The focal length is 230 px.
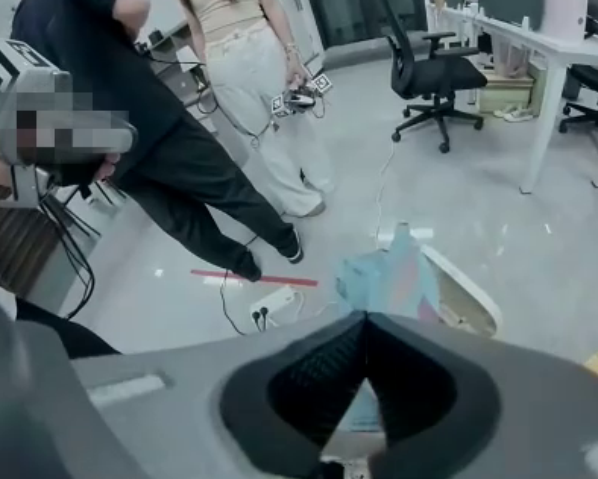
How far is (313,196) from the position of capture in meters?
1.29

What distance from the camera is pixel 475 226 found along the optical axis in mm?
842

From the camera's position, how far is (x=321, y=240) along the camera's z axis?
3.981 ft

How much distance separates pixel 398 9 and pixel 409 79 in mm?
3065

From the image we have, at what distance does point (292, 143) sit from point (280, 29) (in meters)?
0.54

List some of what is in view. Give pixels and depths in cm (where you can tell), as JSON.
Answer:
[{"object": "bin", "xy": [463, 294], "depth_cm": 26.1}, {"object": "packet", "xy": [384, 276]}]

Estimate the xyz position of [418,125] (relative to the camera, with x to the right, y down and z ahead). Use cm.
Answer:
(87.7, -86.8, 141.8)

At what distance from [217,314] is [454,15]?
2.88 metres

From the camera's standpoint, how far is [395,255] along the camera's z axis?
14.0 centimetres

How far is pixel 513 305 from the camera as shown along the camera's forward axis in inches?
24.16

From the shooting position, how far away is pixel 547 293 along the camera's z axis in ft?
1.81

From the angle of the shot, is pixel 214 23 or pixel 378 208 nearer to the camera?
pixel 214 23

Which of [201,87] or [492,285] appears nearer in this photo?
[492,285]

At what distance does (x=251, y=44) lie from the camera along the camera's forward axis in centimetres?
70.3

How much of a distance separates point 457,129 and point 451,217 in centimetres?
82.5

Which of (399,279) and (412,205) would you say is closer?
(399,279)

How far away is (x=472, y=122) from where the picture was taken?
3.901ft

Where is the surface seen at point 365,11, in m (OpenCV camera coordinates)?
(0.811, -3.630, 2.447)
